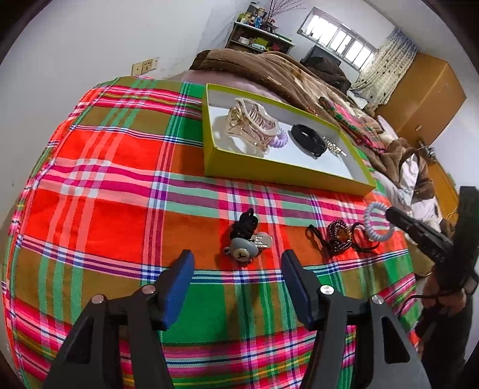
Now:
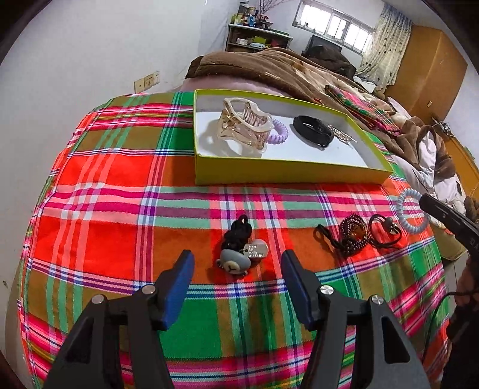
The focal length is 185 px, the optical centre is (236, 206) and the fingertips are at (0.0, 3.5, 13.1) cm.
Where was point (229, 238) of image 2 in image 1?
[238, 228]
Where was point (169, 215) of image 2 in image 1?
[180, 201]
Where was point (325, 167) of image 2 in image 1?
[317, 174]
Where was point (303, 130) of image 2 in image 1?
[301, 138]
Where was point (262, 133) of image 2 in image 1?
[269, 136]
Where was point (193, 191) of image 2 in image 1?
[202, 181]
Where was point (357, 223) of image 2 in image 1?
[342, 228]
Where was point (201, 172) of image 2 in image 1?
[213, 164]
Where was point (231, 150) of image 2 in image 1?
[236, 147]
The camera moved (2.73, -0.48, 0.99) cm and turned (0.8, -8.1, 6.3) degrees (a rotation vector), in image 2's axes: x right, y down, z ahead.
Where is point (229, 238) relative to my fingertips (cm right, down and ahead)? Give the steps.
In image 1: (238, 228)
Lens distortion: small
Corrected for the turn = (238, 228) rotated by (-0.8, 8.1, -6.3) degrees = (267, 229)
Disparity in x = 267 − 229 = 38 px
Pixels from centre = 267 − 236 = 31 px
Depth = (focal length × move right − pixels from centre × move ahead) ÷ disparity = (185 × 2.73 − 31 × 0.99) ÷ 38 = (505.05 − 30.69) ÷ 38 = 474.36 ÷ 38 = 12.5 cm
Right of the camera = (x − centre x) × depth ÷ focal length = (229 − 236) × 12.5 ÷ 185 = -0.5 cm
Down from the camera = (y − centre y) × depth ÷ focal length = (238 − 206) × 12.5 ÷ 185 = 2.2 cm
From the fingertips = (right, down, depth) − fingertips = (-0.5, 2.2, 12.5) − (0.0, 3.5, 13.1) = (-0.5, -1.3, -0.6) cm
Is that point where the fingertips would close? maybe
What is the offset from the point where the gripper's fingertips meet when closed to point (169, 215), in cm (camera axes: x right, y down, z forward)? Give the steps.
In image 1: (180, 201)
Lens distortion: small
Corrected for the turn = (180, 201) rotated by (-0.8, 8.1, -6.3) degrees = (207, 208)
Disparity in x = 207 − 169 = 38 px
Pixels from centre = 207 − 236 = -29 px
Depth = (focal length × move right − pixels from centre × move ahead) ÷ disparity = (185 × 2.73 − (-29) × 0.99) ÷ 38 = (505.05 − (-28.71)) ÷ 38 = 533.76 ÷ 38 = 14.0 cm
Right of the camera ≈ -5.4 cm
Down from the camera ≈ 0.7 cm
From the fingertips = (right, down, depth) − fingertips = (-5.4, 0.7, 14.0) − (0.0, 3.5, 13.1) = (-5.4, -2.8, 0.9) cm
Is that point where the fingertips would close? no
